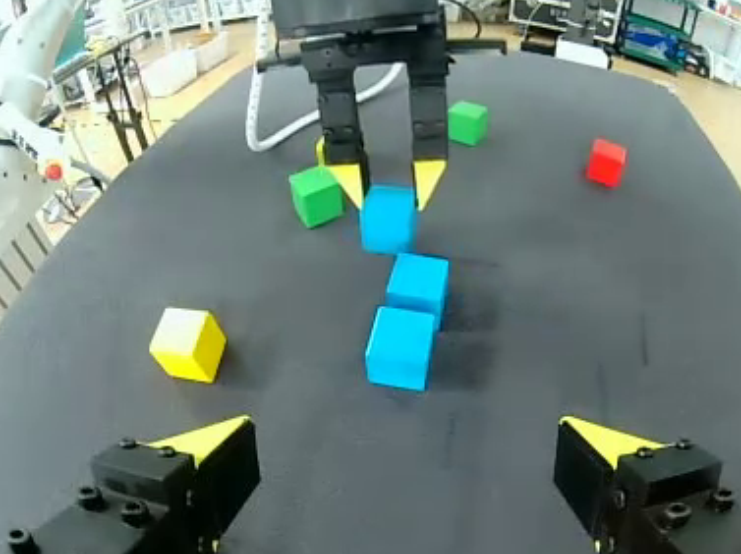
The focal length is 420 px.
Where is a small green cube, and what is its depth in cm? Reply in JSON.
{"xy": [315, 189], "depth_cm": 27.9}
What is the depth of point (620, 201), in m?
0.332
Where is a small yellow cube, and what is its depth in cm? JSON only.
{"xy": [187, 342], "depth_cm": 19.1}
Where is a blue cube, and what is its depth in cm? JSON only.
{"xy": [401, 340], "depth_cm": 20.0}
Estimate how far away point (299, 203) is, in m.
0.288
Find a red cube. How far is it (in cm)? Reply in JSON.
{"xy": [608, 160], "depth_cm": 32.9}
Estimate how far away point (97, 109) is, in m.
2.261
